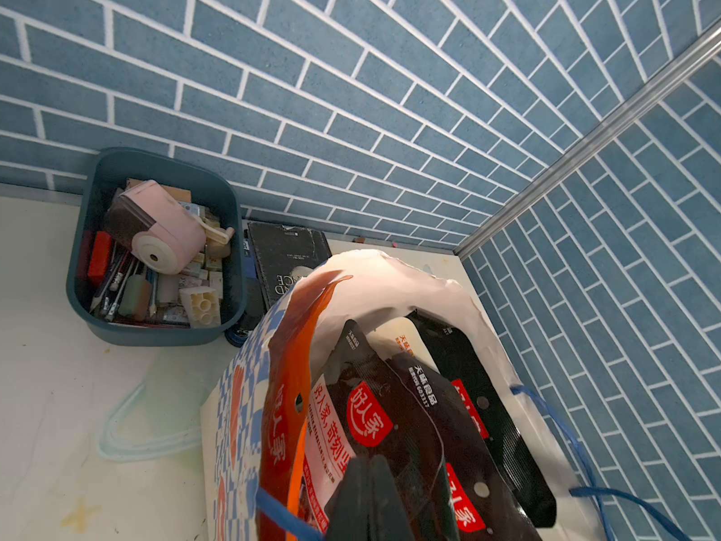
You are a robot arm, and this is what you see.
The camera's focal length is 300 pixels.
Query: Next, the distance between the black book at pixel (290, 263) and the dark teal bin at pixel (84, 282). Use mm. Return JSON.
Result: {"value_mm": 251}
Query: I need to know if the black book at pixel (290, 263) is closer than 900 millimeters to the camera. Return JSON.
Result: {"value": true}
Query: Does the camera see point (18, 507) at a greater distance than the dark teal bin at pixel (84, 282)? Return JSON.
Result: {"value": false}
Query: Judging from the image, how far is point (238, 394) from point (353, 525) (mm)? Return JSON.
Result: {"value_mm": 172}
